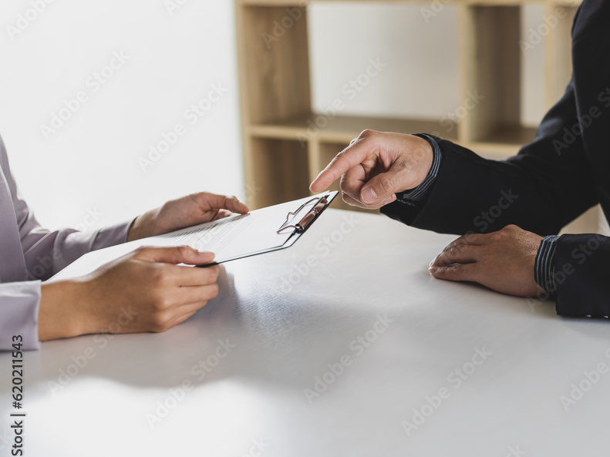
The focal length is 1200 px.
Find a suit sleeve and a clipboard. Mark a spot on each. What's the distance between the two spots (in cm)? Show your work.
Suit sleeve: at (508, 185), depth ≈ 142.6 cm
Clipboard: at (224, 235), depth ≈ 123.1 cm
Difference across the image ≈ 31.8 cm
Depth difference = 142.6 - 123.1 = 19.5 cm
Distance = sqrt(difference across the image^2 + depth difference^2) = sqrt(31.8^2 + 19.5^2) = 37.3 cm
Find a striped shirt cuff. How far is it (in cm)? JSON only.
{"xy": [429, 178], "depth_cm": 136.0}
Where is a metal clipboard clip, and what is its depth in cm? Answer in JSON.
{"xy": [305, 218], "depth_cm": 116.1}
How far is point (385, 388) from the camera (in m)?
1.037
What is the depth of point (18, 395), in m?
1.041
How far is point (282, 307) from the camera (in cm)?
119.5
